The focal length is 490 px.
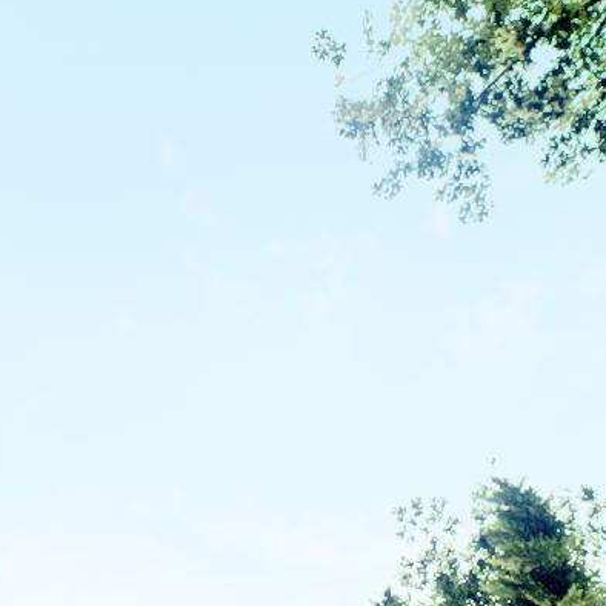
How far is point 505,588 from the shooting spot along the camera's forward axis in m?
19.1

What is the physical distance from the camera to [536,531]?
808 inches

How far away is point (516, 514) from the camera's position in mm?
20533

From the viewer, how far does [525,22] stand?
10501mm

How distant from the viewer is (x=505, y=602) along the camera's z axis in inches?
1585

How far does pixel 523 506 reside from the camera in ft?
67.3
